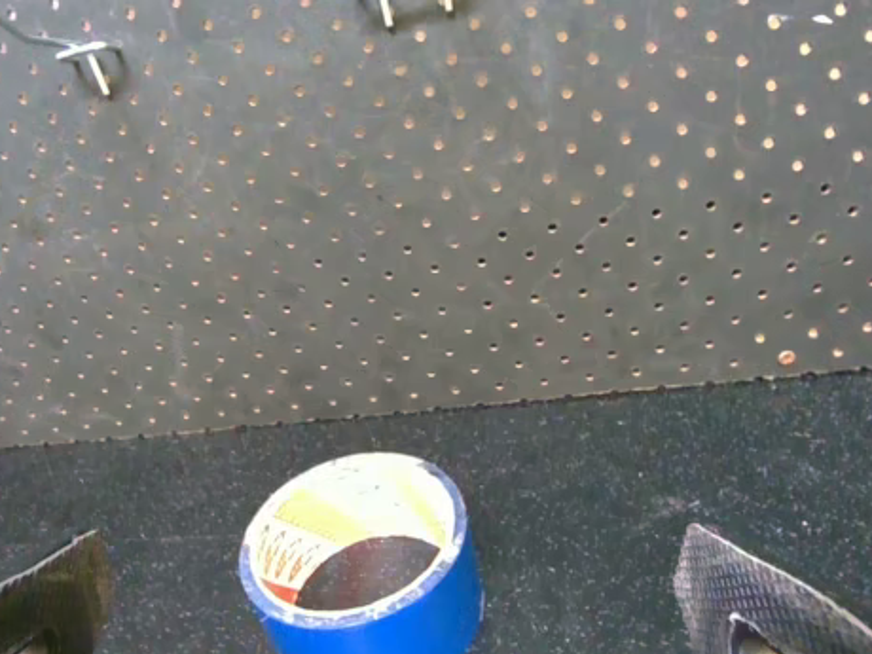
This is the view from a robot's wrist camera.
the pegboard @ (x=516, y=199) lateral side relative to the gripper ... right
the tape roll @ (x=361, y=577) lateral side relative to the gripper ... left
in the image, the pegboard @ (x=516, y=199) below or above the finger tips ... above
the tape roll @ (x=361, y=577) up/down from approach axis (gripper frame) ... down 151 millimeters
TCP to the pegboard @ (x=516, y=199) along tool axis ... 244 millimeters
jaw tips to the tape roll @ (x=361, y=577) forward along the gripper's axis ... 125 millimeters
